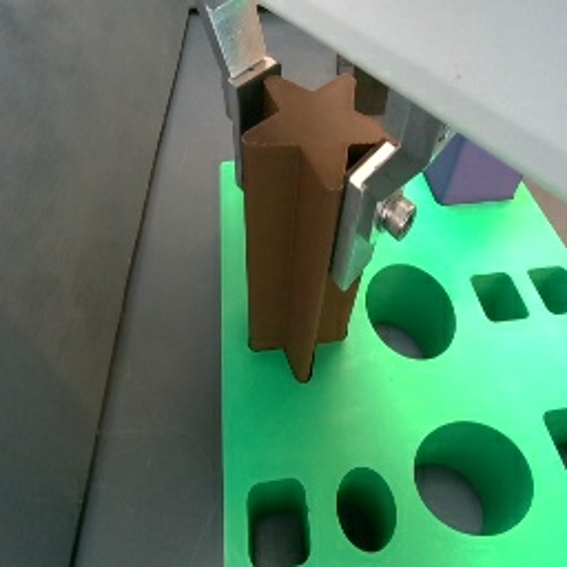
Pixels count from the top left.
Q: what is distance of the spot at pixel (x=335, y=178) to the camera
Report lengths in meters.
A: 0.114
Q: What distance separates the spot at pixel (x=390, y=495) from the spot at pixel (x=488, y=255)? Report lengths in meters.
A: 0.140
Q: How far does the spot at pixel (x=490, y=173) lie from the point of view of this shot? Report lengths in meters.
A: 0.236
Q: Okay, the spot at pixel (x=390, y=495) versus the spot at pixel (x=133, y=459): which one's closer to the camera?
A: spot at pixel (x=390, y=495)
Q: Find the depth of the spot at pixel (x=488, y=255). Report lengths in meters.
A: 0.226
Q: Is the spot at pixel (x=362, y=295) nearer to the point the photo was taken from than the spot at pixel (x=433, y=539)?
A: no
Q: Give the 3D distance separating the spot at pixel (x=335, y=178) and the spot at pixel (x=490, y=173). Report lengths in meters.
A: 0.180
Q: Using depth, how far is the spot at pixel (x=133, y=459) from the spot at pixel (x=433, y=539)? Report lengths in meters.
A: 0.169
